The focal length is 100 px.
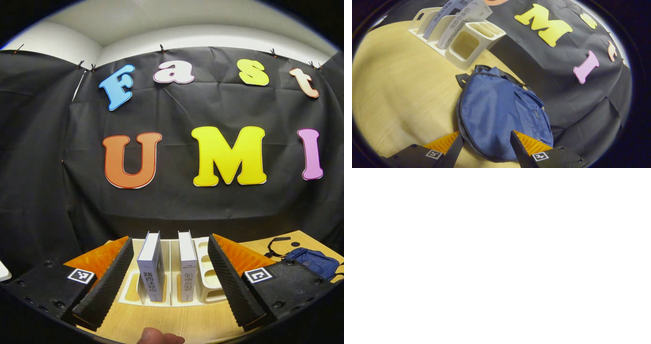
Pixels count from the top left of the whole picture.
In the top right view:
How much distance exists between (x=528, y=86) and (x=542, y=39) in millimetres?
436

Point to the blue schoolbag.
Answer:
(504, 116)

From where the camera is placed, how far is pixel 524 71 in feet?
2.42

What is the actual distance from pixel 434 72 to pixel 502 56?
1.906 ft

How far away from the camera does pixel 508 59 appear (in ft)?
2.40

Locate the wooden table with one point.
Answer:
(397, 95)

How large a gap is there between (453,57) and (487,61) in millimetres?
293

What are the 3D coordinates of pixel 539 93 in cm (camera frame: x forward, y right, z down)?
(76.9, 31.5, 7.9)

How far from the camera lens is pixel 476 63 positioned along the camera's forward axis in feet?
1.52

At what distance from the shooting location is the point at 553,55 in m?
0.62

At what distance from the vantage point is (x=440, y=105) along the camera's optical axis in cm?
17.2

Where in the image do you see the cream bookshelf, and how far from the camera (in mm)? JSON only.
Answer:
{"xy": [459, 38], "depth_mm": 257}

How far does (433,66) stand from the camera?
230 mm

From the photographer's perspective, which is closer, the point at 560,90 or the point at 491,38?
the point at 491,38

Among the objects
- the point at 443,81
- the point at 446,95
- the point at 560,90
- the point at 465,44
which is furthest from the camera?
the point at 560,90

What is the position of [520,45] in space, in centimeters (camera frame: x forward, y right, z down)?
(66.7, 14.9, -32.7)

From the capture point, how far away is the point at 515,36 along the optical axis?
25.60 inches

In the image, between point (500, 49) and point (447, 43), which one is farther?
point (500, 49)

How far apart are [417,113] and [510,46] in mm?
714

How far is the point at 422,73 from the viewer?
0.615 ft
